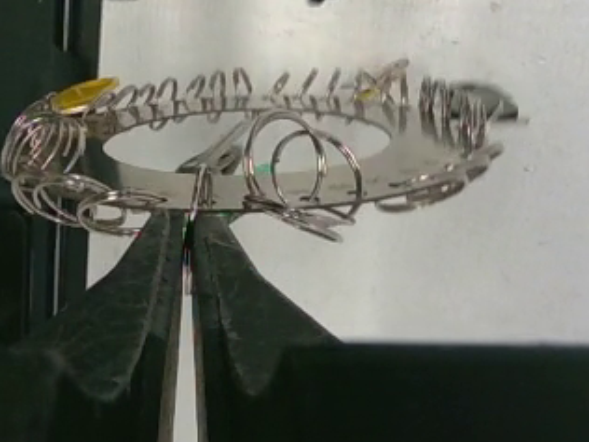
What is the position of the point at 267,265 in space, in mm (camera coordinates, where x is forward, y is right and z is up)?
(401, -15, -23)

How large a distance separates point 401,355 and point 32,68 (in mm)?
379

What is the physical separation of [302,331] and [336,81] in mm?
290

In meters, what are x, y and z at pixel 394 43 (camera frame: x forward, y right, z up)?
(0.361, 0.048, 0.087)

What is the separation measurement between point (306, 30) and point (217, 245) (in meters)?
0.256

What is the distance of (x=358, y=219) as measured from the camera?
1.279 ft

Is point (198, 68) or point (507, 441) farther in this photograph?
point (198, 68)

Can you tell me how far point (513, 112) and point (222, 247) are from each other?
27.7cm

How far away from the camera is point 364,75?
1.198ft

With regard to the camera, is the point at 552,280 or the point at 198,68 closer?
the point at 198,68

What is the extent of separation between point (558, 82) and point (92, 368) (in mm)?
334

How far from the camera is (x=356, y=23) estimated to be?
0.359 m

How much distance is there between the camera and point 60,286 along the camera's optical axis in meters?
0.415

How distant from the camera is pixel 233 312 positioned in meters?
0.094

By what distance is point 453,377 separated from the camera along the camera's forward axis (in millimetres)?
35

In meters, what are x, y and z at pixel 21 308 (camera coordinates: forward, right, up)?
(0.406, -0.154, -0.050)

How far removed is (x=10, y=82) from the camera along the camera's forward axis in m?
0.378

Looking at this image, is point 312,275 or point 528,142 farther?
point 312,275

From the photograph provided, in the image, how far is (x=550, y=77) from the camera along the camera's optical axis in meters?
0.362

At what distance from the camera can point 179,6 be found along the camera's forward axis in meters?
0.360

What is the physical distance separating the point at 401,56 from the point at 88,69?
16.2 centimetres

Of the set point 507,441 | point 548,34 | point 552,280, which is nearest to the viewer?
point 507,441

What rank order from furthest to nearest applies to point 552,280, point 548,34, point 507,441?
point 552,280 > point 548,34 > point 507,441
